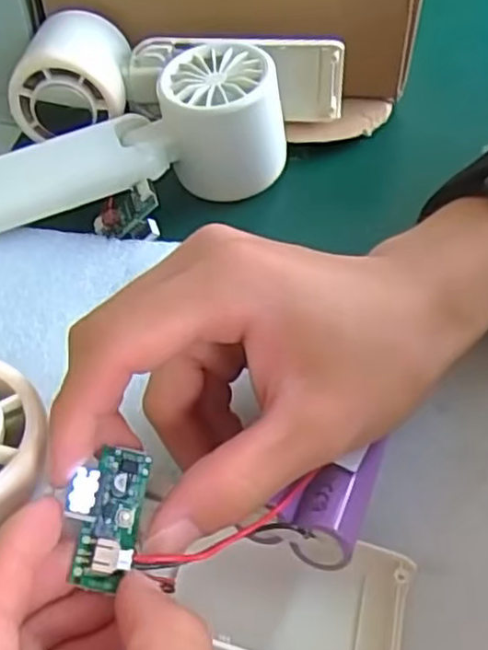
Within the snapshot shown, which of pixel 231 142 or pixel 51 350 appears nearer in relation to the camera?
pixel 51 350

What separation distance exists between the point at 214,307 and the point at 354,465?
2.70 inches

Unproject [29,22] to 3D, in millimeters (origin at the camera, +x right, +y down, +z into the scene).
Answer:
(-116, -165, 378)

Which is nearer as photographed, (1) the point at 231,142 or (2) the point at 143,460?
(2) the point at 143,460

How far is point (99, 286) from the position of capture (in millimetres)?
299

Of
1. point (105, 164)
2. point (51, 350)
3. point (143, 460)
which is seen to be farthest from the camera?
point (105, 164)

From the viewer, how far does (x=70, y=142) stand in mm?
327

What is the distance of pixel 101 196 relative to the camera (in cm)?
31.6

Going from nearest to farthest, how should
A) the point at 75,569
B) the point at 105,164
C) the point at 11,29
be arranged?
the point at 75,569
the point at 105,164
the point at 11,29

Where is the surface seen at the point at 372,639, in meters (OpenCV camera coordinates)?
(0.036, 0.089, 0.202)

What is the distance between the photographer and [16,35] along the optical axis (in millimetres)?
384

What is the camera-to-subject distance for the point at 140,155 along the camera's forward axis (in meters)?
0.316

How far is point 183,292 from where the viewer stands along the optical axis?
0.594 ft

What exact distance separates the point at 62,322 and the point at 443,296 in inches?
5.93

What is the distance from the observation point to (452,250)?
0.237m

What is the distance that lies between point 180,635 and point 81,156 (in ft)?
0.757

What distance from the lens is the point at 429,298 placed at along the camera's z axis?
0.219m

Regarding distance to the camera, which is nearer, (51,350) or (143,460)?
(143,460)

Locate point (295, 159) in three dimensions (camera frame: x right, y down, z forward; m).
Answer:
(0.027, -0.086, 0.368)

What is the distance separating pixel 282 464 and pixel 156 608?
4.9 centimetres

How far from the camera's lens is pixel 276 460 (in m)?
0.187

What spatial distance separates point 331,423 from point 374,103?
0.254 meters

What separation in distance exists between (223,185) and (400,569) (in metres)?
0.195
